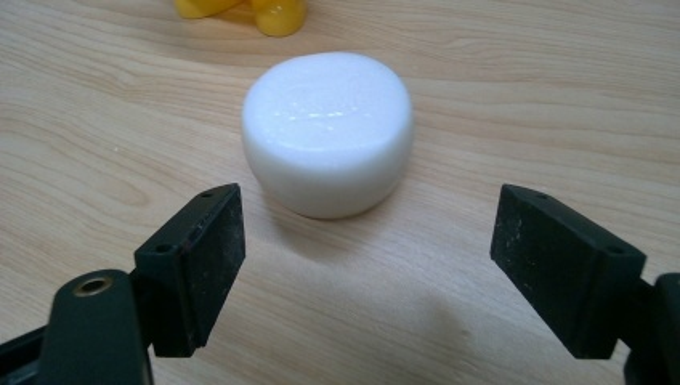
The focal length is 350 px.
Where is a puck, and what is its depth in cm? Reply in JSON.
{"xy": [329, 132], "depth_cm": 11.7}
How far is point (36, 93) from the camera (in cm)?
18.8
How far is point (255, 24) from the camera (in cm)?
21.6
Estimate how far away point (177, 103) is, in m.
0.179
